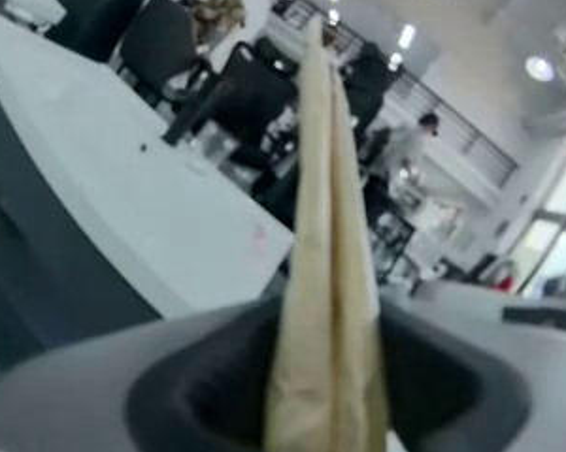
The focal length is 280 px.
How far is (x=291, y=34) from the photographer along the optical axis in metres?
5.46

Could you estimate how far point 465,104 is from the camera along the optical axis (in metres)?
5.13

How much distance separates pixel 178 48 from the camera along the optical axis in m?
1.14

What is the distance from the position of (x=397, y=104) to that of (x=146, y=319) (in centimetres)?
641.2

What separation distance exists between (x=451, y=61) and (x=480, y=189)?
3020 millimetres

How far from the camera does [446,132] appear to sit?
537.8cm

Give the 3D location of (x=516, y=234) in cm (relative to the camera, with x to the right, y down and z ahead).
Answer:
(446.2, 39.0, 453.0)

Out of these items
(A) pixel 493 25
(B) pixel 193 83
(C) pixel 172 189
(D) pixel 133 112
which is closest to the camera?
(C) pixel 172 189

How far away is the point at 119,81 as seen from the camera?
0.64m

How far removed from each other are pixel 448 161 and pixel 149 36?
19.618 ft

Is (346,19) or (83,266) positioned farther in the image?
(346,19)

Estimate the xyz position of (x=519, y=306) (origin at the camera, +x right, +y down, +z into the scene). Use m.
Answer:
(0.122, 0.050, 0.124)

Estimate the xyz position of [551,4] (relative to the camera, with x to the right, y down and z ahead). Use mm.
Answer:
(4875, -3780, 2721)

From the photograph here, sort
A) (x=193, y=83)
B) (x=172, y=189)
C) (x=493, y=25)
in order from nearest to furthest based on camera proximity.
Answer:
(x=172, y=189)
(x=193, y=83)
(x=493, y=25)

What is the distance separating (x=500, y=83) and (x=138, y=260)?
7.45 m

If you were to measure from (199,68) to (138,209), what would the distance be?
1.15 meters

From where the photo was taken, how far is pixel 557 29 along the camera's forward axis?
2673 mm

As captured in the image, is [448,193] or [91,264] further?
[448,193]

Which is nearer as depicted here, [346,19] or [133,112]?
[133,112]

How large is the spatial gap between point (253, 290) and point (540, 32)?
23.391 ft

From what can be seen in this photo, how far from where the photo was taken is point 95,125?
41.7cm

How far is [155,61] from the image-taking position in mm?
1184

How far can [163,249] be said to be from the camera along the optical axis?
0.32 metres
